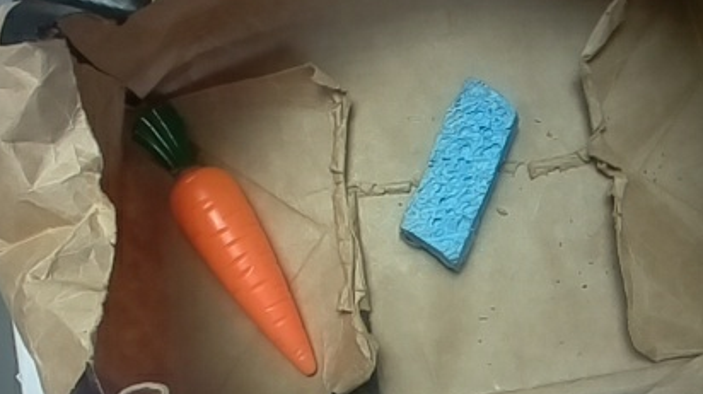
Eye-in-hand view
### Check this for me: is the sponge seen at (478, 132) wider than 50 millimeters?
no

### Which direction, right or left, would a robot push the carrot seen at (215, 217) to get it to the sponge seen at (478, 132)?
right

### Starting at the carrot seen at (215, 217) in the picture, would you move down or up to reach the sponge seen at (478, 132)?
up

